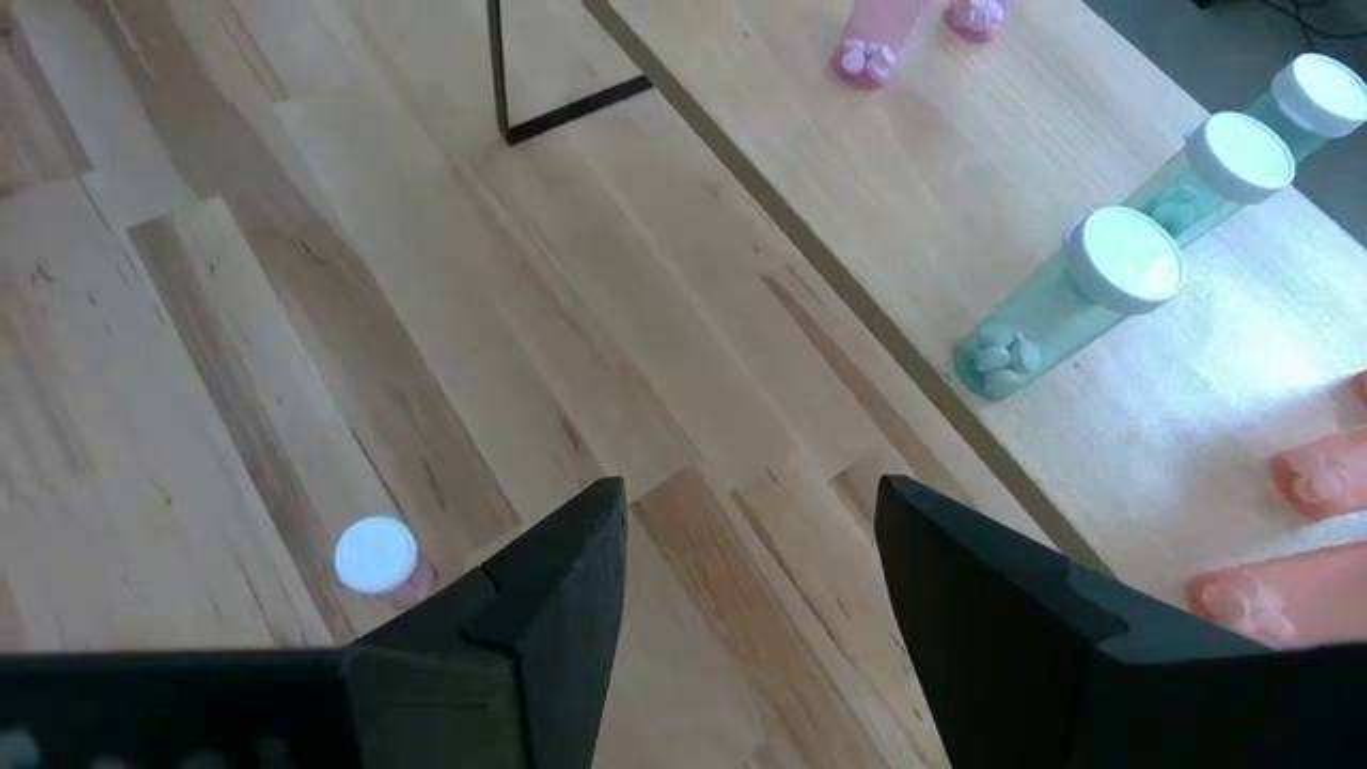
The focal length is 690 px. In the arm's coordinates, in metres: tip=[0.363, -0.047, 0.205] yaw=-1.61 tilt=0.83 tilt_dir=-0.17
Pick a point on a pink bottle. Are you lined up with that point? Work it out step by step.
Pink bottle: at (1321, 468)
Where the gripper would land if it went straight down: (652, 644)
Error right in the picture ≈ 0.188 m
Error up in the picture ≈ 0.037 m
Picture right, in the arm's axes = (cos(yaw), sin(yaw)) = (cos(-1.61), sin(-1.61)) = (-0.039, -0.999)
Picture up, in the arm's axes = (-sin(yaw), cos(yaw)) = (0.999, -0.039)
Move = error right × picture right + error up × picture up = 0.188 × (-0.039, -0.999) + 0.037 × (0.999, -0.039) = (0.030, -0.189) m
Target = tip + move = (0.363, -0.047) + (0.030, -0.189) = (0.393, -0.236) m
Distance to move = √(0.030² + (-0.189)²) = 0.191 m
Lined up (within 0.02 m)? 0.191 ≥ 0.02, so no
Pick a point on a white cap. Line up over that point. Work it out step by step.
White cap: at (1122, 253)
Where the gripper would land if it went straight down: (652, 644)
Error right in the picture ≈ 0.089 m
Error up in the picture ≈ 0.065 m
Picture right, in the arm's axes = (cos(yaw), sin(yaw)) = (cos(-1.61), sin(-1.61)) = (-0.039, -0.999)
Picture up, in the arm's axes = (-sin(yaw), cos(yaw)) = (0.999, -0.039)
Move = error right × picture right + error up × picture up = 0.089 × (-0.039, -0.999) + 0.065 × (0.999, -0.039) = (0.061, -0.091) m
Target = tip + move = (0.363, -0.047) + (0.061, -0.091) = (0.424, -0.138) m
Distance to move = √(0.061² + (-0.091)²) = 0.110 m
Lined up before the move (within 0.02 m)? 0.110 ≥ 0.02, so no
